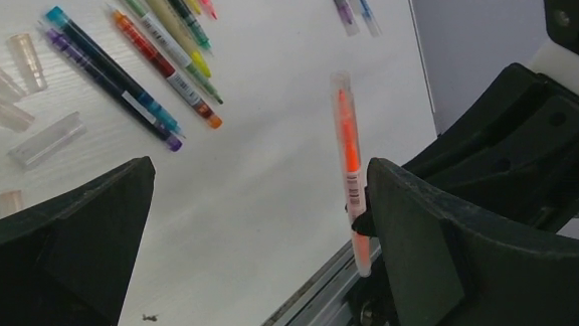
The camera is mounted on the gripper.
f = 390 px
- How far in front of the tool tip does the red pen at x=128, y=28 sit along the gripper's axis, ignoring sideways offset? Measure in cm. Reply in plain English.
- Projected onto the approach axis, the distance from the fingertips to the red pen at x=128, y=28 comes to 13.9 cm.
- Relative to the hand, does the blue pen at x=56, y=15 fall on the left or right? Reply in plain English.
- The blue pen at x=56, y=15 lies to the gripper's left.
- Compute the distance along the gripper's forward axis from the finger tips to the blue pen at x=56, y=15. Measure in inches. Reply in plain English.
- Ignoring sideways offset, the blue pen at x=56, y=15 is ahead of the fingertips along the gripper's pointing direction by 4.7 in.
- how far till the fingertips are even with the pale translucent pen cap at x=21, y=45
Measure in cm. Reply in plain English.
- Looking down the gripper's axis, the fingertips are behind the pale translucent pen cap at x=21, y=45 by 9.6 cm.
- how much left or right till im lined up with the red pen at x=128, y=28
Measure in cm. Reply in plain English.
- I need to move sideways to line up with the red pen at x=128, y=28, and the move is 9.5 cm left.
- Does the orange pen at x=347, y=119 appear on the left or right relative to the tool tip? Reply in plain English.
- Relative to my fingers, the orange pen at x=347, y=119 is on my right.
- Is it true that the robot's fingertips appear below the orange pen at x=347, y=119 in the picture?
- Yes.
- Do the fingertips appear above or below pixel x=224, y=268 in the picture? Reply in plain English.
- In the picture, the fingertips are above pixel x=224, y=268.
